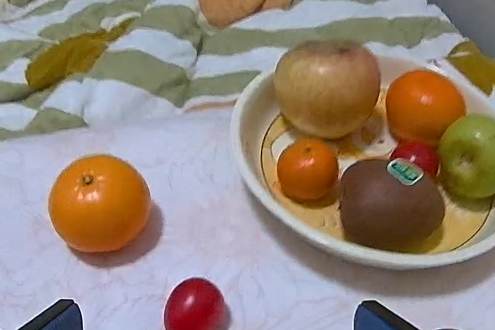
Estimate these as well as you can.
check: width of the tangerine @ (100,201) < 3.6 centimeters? No.
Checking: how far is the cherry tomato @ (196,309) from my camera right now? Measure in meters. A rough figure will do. About 0.23 meters.
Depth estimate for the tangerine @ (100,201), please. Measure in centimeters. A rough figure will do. About 25 centimeters.
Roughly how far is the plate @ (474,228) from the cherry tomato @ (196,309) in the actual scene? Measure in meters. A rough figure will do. About 0.18 meters.
